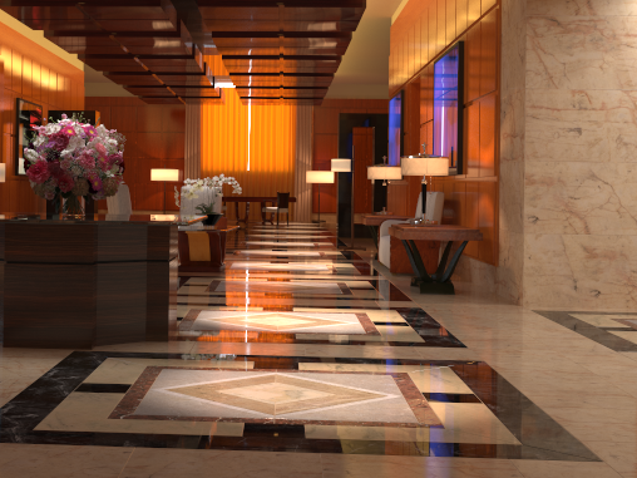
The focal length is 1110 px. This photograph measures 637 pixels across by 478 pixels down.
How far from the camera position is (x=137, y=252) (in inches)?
261

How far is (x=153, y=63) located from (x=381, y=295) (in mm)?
11659

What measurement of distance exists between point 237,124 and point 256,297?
80.5 feet

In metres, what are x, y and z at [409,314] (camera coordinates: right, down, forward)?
(0.68, 0.57, 8.63)

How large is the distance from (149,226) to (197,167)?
89.2ft

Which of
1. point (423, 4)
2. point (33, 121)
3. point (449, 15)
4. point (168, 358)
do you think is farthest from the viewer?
point (33, 121)

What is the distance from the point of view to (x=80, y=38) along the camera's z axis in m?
17.1

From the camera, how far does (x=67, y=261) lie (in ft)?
20.6

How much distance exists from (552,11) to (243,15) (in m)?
6.34

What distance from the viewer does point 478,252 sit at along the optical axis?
11296 mm

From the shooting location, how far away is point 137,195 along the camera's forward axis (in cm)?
3377

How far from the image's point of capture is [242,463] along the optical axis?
3812 mm

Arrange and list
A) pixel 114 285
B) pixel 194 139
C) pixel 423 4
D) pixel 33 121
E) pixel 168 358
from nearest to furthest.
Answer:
pixel 168 358 < pixel 114 285 < pixel 423 4 < pixel 33 121 < pixel 194 139

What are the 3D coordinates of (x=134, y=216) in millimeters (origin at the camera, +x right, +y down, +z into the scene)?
(-1193, -145, 7146)

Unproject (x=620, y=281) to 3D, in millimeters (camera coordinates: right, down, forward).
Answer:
(2452, 339, 9454)

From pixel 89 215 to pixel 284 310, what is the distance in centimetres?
199

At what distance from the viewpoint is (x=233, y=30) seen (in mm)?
16258

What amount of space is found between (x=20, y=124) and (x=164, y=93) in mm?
7160

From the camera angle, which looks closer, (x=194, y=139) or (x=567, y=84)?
(x=567, y=84)

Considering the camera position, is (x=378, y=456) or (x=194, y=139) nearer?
(x=378, y=456)

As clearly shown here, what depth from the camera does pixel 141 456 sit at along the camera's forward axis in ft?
12.7

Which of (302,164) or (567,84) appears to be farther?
(302,164)

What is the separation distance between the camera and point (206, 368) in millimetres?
5784
